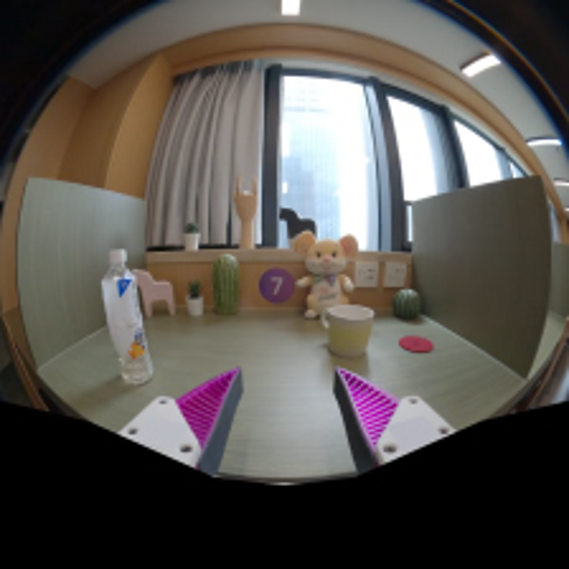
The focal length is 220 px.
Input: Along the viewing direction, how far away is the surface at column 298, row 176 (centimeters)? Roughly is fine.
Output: Approximately 128 cm
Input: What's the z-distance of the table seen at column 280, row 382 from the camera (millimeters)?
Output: Approximately 331 mm
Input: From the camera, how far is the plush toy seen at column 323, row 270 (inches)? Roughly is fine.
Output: Approximately 25 in
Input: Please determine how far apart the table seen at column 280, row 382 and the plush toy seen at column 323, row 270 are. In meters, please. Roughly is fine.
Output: Approximately 0.38 m
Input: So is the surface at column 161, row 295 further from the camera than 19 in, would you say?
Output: Yes
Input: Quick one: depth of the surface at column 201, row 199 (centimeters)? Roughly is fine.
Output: Approximately 94 cm
